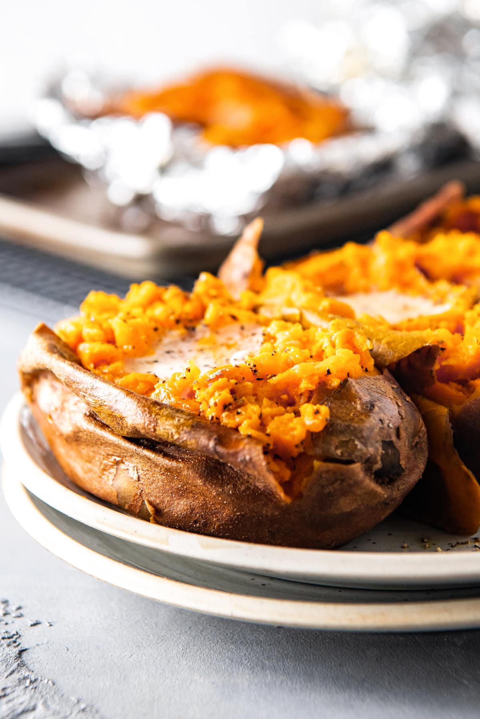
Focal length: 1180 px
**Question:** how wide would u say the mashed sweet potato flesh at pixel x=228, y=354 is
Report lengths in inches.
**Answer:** Approximately 2.1 inches.

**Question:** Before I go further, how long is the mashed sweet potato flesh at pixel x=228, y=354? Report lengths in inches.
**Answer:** Approximately 4.1 inches.

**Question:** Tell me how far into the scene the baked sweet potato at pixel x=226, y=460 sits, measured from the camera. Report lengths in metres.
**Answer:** Approximately 0.343 metres.

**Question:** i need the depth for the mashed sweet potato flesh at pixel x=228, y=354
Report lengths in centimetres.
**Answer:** Approximately 39.5 centimetres.

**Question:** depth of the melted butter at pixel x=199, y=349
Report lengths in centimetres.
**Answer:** Approximately 40.3 centimetres.

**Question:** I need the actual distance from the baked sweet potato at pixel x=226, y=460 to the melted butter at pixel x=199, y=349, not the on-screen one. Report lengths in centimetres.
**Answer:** Approximately 6.9 centimetres.

